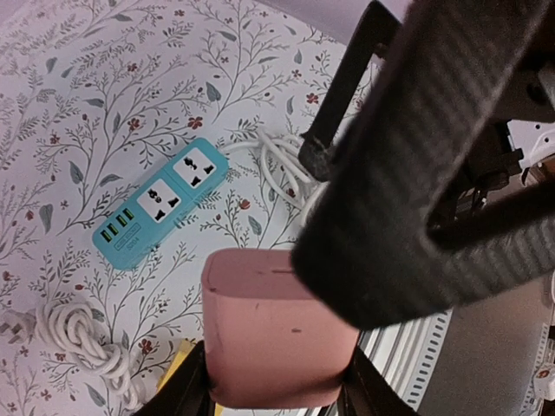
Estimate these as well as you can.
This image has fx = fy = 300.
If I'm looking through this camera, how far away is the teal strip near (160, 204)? 275 millimetres
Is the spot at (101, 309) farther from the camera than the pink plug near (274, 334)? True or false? true
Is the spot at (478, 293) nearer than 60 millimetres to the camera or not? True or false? true
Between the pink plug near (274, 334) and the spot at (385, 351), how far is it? 331 millimetres
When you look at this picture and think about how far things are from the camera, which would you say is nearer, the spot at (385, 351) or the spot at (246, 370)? the spot at (246, 370)
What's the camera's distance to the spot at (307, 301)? 62 millimetres
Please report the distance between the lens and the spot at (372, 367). 73 millimetres
